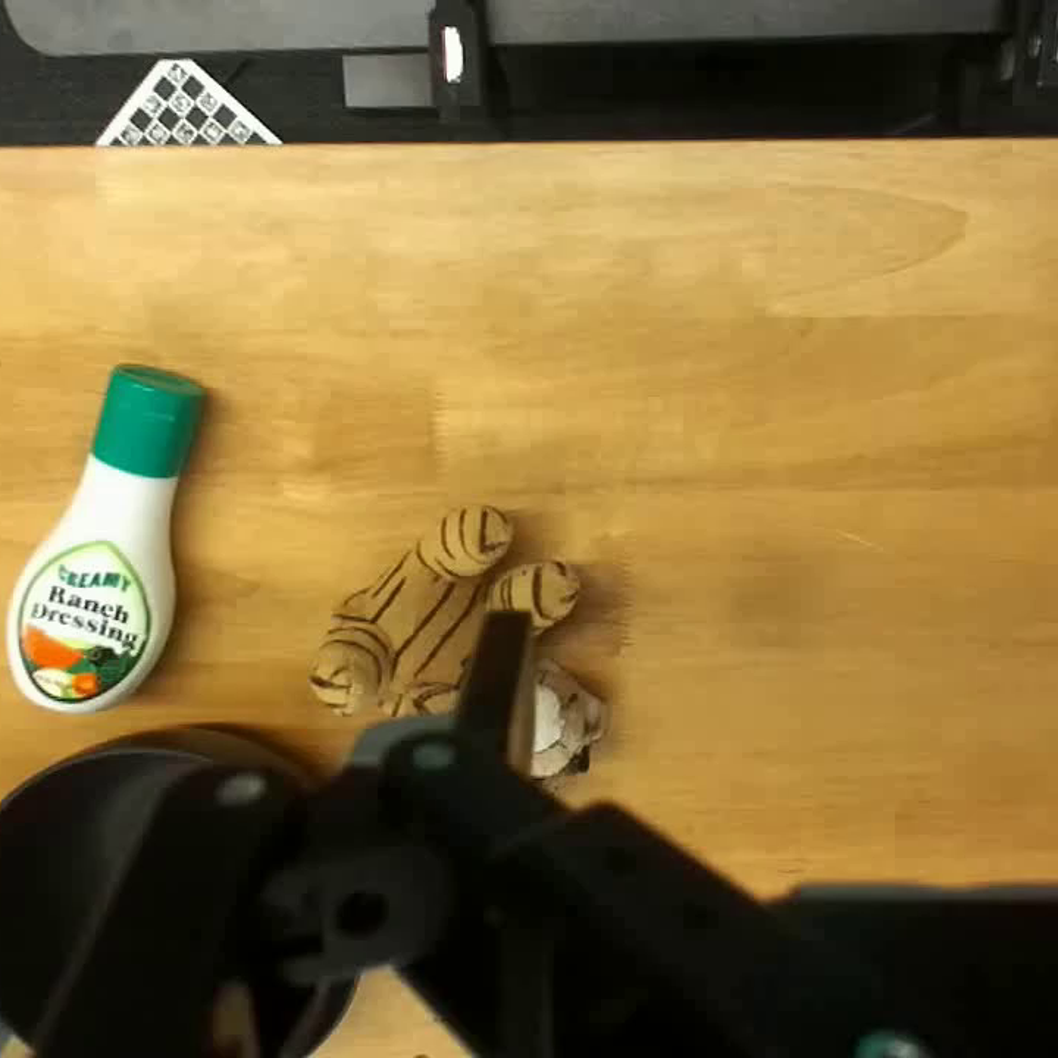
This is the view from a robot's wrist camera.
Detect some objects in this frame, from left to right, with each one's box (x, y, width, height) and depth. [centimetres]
1. ranch dressing bottle: [6, 364, 197, 349]; 44.9 cm
2. black and white checkerboard: [97, 59, 184, 88]; 119.0 cm
3. tiger plush toy: [309, 505, 295, 272]; 44.0 cm

